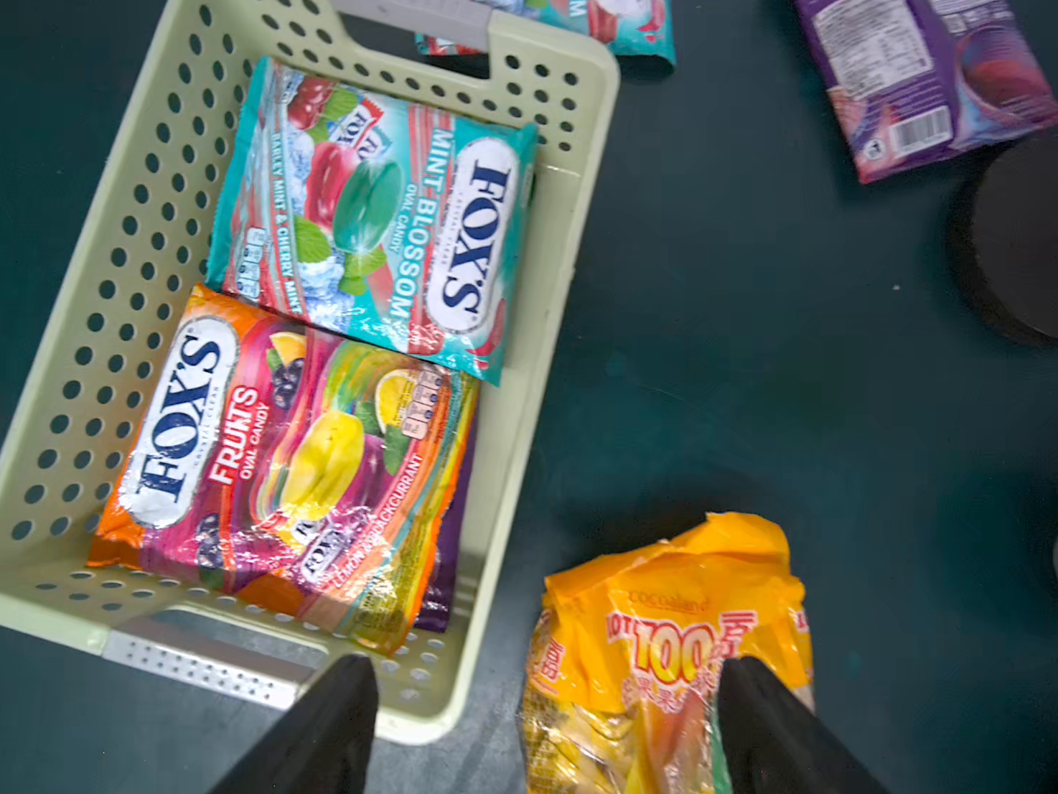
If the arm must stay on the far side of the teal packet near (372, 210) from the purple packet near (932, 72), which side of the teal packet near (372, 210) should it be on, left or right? left
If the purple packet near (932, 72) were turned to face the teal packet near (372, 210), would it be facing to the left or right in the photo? left
